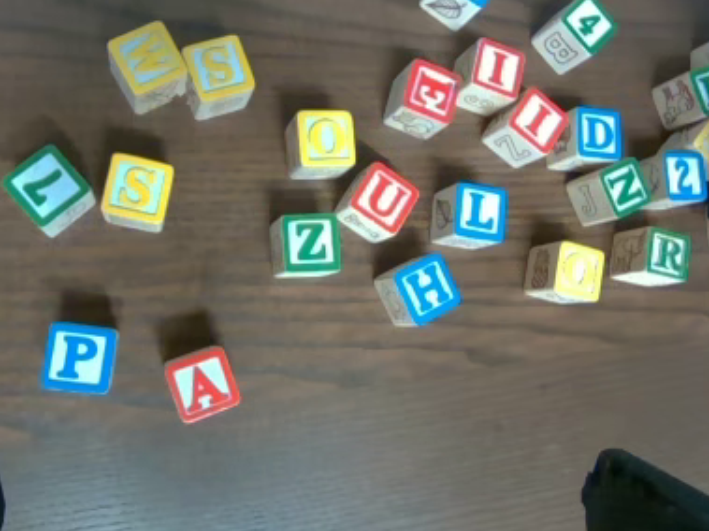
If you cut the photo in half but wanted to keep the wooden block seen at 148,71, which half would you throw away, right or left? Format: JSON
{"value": "right"}
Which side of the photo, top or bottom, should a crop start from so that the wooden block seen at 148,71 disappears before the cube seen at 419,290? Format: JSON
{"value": "top"}
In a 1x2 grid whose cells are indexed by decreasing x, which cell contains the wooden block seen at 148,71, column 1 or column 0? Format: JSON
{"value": "column 1"}
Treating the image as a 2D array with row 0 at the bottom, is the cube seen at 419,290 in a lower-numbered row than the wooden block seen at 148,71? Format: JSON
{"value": "yes"}
